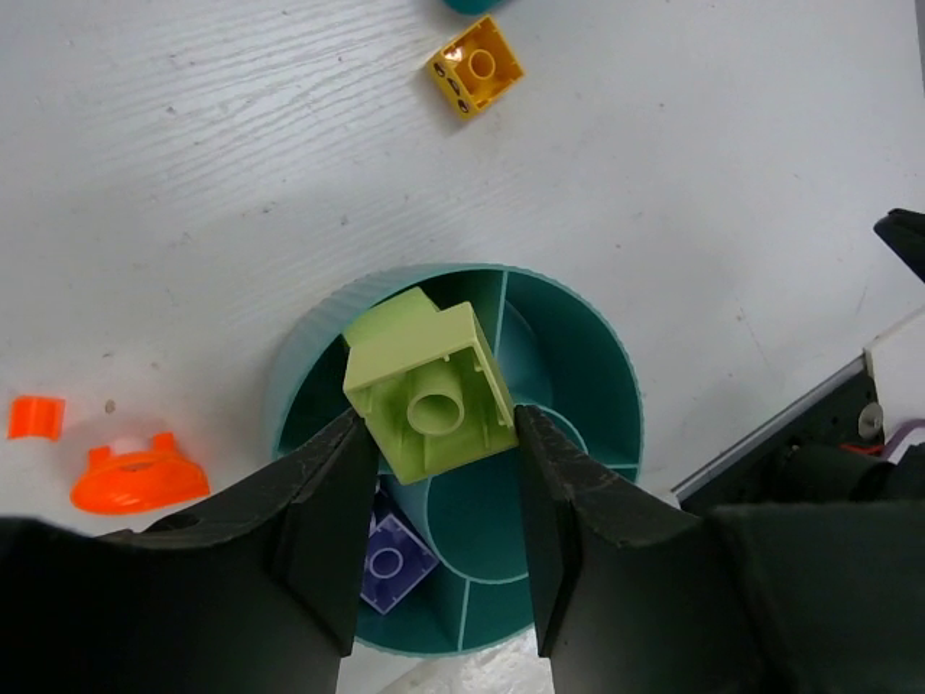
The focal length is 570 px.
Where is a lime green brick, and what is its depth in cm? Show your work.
Position in the image: (425, 386)
Edge pixels: (360, 413), (491, 355)
Size in pixels = √((491 − 360)² + (413 − 355)²) = 143 px
True size ≈ 3.3 cm
Distance from the camera = focal length × true size ÷ size in pixels = 570 × 3.3 ÷ 143 = 13.2 cm
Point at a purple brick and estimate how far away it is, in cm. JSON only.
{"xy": [399, 560], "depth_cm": 22.3}
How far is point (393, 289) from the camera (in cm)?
18.3
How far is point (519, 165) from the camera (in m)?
0.29
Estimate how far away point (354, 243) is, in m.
0.27
